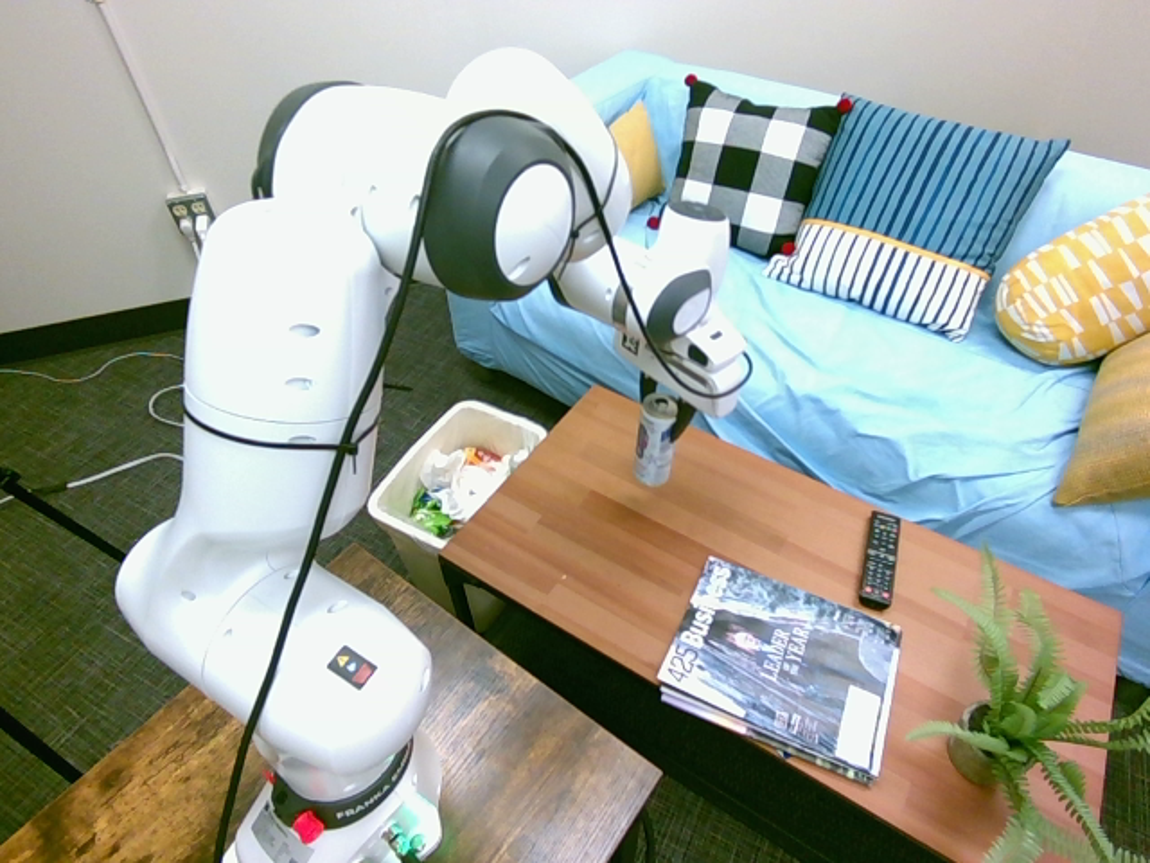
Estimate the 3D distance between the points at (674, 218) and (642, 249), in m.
0.049
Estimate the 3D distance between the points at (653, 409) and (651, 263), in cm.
31.8
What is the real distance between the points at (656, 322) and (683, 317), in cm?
3.8
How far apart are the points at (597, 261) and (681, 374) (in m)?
0.218
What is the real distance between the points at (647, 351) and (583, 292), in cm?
19.3
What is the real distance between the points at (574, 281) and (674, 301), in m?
0.118
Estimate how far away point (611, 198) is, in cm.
55.1
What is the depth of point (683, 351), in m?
0.885
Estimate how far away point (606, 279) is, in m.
0.779
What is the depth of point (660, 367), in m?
0.959
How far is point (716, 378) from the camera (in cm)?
87.7
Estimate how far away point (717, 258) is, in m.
0.826
